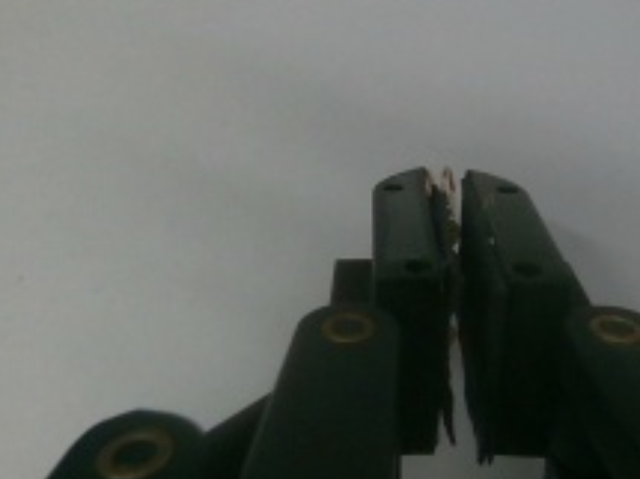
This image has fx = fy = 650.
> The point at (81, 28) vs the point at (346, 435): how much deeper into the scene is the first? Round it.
4 inches
